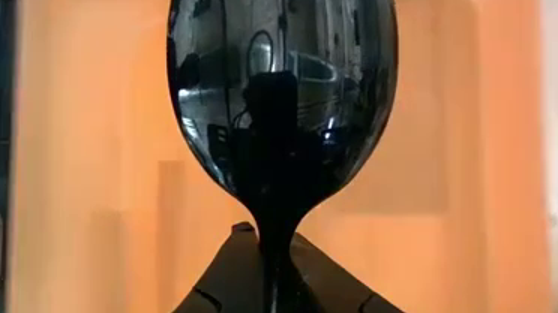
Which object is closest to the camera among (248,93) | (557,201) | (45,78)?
(248,93)

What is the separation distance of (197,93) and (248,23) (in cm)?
1.6

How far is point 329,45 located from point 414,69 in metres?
0.133

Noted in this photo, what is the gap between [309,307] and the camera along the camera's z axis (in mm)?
73

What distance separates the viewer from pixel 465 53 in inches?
8.12

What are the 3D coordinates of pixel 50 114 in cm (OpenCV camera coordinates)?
(-11.9, -2.2, 24.2)

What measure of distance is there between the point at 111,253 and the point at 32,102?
88 mm

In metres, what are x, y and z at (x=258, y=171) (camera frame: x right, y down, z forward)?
(-0.004, 0.003, 0.092)

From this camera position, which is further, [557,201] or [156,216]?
[156,216]

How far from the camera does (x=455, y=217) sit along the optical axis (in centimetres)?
20.1

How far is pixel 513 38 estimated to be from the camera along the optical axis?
0.202 meters

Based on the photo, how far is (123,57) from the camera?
238mm

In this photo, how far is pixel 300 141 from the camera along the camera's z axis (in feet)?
0.296

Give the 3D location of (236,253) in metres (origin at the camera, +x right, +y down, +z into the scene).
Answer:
(-0.008, 0.018, 0.089)

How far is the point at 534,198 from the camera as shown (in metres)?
0.194

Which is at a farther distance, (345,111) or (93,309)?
(93,309)

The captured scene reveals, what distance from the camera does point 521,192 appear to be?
196 millimetres

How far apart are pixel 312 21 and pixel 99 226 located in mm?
197

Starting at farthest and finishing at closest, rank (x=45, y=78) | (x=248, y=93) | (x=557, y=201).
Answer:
(x=45, y=78), (x=557, y=201), (x=248, y=93)

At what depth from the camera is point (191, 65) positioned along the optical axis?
91 mm

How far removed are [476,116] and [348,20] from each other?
132 millimetres

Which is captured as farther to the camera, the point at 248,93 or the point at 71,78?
the point at 71,78

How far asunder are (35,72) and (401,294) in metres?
0.196
